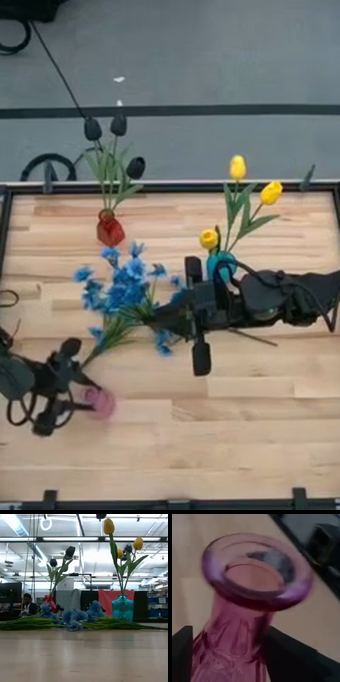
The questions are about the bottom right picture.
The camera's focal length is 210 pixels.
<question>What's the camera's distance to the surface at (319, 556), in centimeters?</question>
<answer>31.6 cm</answer>
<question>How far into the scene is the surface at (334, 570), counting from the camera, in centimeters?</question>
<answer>31.6 cm</answer>
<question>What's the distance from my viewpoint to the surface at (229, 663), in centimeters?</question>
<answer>9.9 cm</answer>
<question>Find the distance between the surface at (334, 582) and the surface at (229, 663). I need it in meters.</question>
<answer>0.250 m</answer>
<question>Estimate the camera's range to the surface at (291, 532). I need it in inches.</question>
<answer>15.6 in</answer>
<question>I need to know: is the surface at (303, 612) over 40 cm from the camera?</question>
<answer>no</answer>
